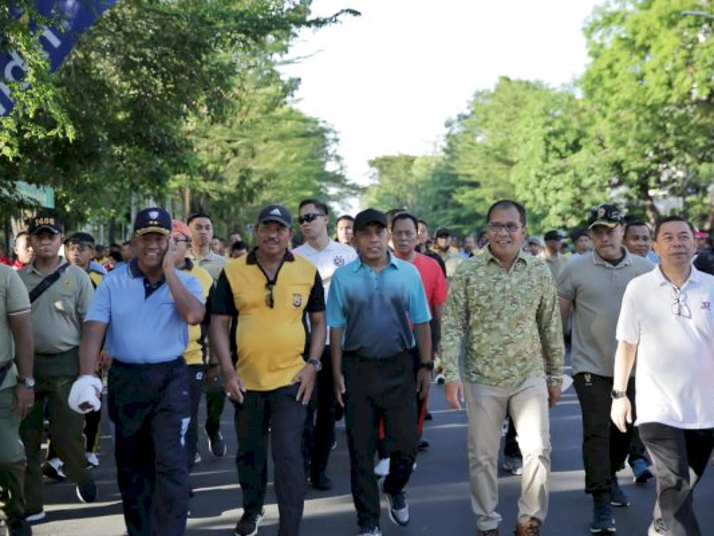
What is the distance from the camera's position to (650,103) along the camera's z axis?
34.8 m

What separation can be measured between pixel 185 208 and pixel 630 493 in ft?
97.7

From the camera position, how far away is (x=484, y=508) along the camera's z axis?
19.7 ft

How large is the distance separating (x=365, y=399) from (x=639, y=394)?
1741 millimetres

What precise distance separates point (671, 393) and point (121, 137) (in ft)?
35.1

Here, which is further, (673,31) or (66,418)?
(673,31)

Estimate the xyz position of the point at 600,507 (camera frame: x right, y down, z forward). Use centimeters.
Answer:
(158, 155, 644)

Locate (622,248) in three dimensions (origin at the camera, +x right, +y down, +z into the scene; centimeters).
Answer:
(187, -14, 700)

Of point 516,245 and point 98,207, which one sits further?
point 98,207

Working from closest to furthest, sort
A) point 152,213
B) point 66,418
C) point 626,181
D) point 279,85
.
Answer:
point 152,213 → point 66,418 → point 279,85 → point 626,181

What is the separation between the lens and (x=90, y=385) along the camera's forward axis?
18.2 ft

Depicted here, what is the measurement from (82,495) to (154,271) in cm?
259

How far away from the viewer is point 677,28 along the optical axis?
33.2 m

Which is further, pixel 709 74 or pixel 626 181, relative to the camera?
pixel 626 181

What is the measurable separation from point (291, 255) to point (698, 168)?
35516 mm

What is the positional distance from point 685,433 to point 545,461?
2.71 feet

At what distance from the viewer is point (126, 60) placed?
46.1 ft

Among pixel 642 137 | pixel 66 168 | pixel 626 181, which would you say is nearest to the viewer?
pixel 66 168

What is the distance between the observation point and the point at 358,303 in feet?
21.4

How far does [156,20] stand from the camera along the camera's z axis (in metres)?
13.9

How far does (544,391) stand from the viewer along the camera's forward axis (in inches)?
237

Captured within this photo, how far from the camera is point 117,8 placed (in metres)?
13.8

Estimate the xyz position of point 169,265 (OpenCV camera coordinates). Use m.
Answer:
(-1.07, -0.01, 5.67)
